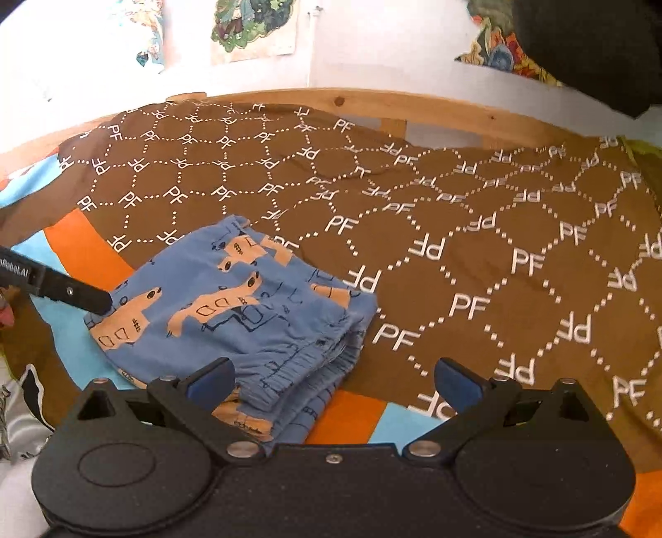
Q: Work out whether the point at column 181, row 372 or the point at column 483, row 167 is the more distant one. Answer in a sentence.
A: The point at column 483, row 167 is the farther one.
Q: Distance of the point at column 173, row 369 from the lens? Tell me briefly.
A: Depth: 17.9 cm.
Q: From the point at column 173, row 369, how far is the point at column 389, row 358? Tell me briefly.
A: Somewhere around 14.9 cm.
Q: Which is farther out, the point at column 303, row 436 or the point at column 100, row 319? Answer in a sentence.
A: The point at column 100, row 319 is the farther one.
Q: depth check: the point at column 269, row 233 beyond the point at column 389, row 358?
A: Yes
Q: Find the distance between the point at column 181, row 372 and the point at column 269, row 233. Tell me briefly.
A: About 19.9 cm apart.
